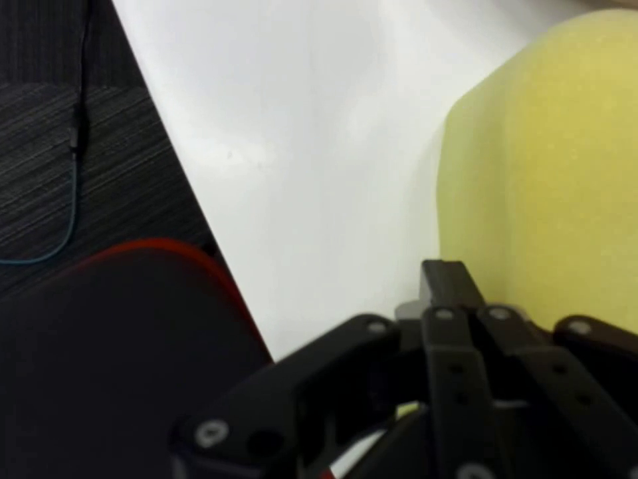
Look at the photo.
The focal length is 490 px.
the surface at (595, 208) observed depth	0.153 metres
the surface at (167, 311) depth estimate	0.495 metres
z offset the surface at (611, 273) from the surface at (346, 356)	0.047 metres
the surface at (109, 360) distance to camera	0.491 metres
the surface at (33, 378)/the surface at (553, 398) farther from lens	the surface at (33, 378)
